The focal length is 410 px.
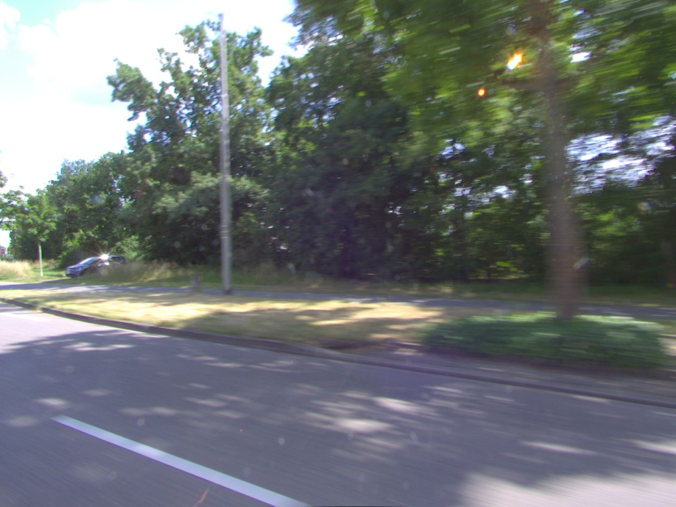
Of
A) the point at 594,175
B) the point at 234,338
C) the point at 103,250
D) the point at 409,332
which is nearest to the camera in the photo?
the point at 409,332

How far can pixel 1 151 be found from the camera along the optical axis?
42.3 m

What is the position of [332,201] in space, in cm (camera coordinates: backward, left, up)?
(-1697, 21, 205)

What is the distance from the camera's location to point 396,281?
1736 centimetres

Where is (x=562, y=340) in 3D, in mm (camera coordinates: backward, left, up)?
(-5699, -3153, -1181)

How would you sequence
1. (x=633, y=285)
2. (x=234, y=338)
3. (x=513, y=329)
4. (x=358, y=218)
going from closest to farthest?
(x=513, y=329)
(x=234, y=338)
(x=633, y=285)
(x=358, y=218)

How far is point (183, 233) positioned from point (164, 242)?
2.35 metres

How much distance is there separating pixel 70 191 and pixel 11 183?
1330 cm

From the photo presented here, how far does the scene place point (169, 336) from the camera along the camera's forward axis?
8788 mm

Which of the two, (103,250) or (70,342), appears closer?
(70,342)

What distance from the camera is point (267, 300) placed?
1311 cm

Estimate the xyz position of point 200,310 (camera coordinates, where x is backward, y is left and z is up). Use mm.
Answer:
(-11001, 3611, -1450)

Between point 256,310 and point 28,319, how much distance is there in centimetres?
630

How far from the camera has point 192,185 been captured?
86.7 ft

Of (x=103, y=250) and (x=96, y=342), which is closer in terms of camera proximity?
(x=96, y=342)

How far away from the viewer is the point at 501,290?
14.0 meters

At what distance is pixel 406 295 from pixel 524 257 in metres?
5.23

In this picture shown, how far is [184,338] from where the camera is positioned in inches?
341

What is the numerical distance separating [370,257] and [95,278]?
19874mm

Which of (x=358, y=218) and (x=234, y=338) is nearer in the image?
(x=234, y=338)

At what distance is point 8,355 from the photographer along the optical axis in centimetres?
707

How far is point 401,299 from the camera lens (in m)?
12.7

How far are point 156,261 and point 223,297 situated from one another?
64.0 feet
